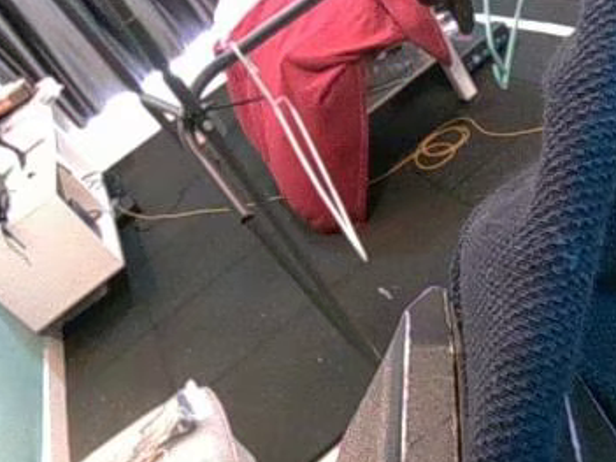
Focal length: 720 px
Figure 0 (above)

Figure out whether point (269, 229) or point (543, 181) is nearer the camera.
point (543, 181)
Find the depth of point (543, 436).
5.7 cm
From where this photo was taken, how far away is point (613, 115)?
5.7 cm
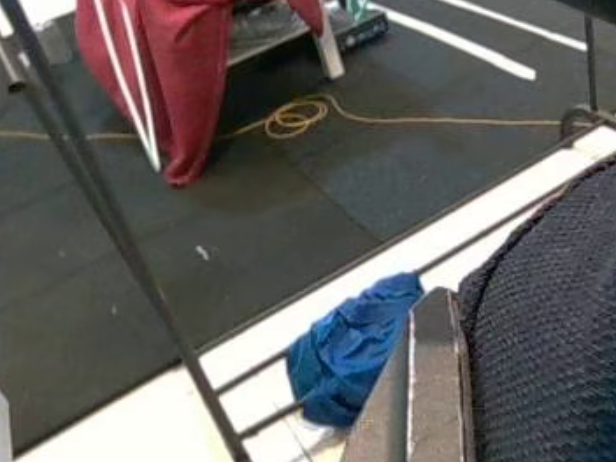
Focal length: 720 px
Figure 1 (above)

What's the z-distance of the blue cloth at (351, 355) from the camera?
111.8 cm
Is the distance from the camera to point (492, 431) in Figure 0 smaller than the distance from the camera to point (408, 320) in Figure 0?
yes
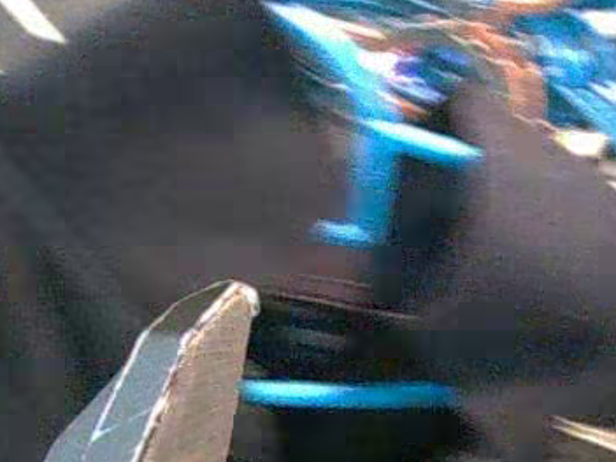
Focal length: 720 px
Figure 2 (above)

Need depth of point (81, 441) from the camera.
7.8 cm
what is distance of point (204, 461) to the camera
8.9 cm
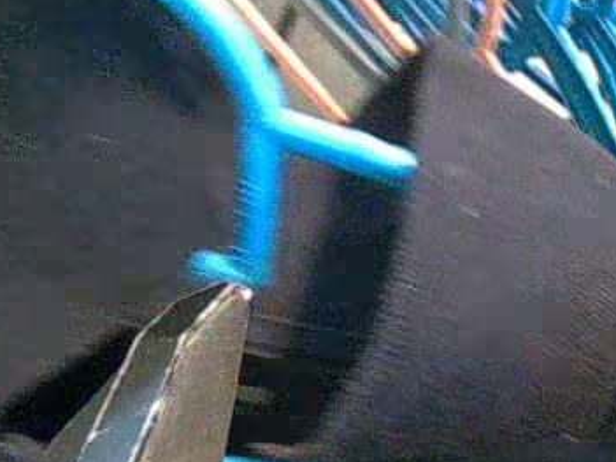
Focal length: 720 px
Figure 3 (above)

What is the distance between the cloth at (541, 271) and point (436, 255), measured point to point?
2.0 cm
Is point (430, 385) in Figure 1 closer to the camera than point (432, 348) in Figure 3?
yes
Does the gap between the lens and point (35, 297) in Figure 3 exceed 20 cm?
no
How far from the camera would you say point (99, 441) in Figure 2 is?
7.7 cm
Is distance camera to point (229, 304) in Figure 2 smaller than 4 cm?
no
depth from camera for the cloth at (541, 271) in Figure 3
11.1 cm
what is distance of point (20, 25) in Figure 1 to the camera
72.0 cm
